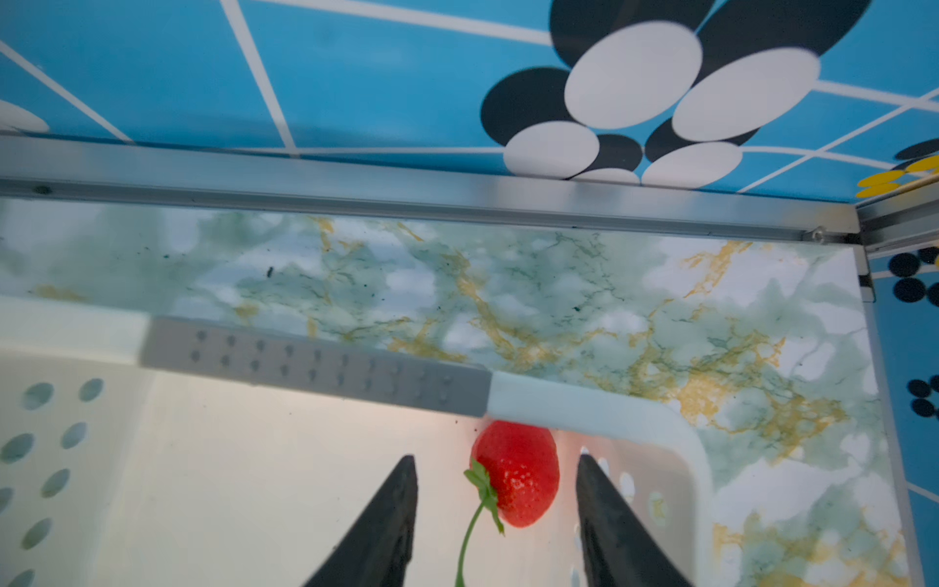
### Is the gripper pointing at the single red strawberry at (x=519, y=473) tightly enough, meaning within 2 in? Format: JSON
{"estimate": true}

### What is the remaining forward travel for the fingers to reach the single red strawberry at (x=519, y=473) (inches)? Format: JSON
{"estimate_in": 0.8}

